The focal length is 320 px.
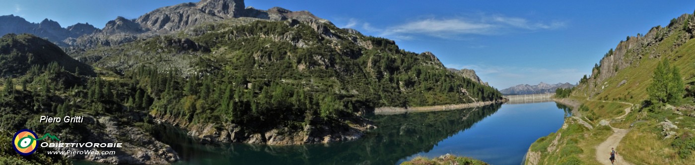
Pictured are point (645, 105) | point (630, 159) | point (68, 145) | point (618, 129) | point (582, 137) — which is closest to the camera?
point (630, 159)

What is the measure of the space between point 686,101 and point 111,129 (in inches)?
4757

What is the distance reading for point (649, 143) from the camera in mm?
33875

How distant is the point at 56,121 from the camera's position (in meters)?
63.2

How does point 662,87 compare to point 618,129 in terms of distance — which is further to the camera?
point 662,87

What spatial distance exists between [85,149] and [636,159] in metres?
87.1

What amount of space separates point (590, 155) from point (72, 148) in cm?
8506

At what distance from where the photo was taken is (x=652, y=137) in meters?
35.6

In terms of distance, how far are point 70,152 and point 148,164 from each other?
45.1 feet

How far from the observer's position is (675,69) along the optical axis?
241 feet

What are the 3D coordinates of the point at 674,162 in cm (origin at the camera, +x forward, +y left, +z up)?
(2864, -2926, -720)

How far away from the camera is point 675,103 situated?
66438 millimetres

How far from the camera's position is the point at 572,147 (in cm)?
3828

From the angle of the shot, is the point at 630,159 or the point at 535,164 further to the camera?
the point at 535,164

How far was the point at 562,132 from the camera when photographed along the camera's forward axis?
1881 inches

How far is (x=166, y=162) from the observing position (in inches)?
2702

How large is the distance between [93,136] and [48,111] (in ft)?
48.4

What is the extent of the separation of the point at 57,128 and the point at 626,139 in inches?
3671

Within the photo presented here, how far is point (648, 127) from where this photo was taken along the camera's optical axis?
42.0 meters

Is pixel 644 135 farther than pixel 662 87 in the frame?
No

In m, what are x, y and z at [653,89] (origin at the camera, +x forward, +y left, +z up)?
(73.44, -70.13, -1.71)

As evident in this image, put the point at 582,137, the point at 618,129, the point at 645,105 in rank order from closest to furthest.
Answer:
the point at 582,137
the point at 618,129
the point at 645,105

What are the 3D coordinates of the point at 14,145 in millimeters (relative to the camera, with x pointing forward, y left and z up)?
(24797, 25795, -4886)
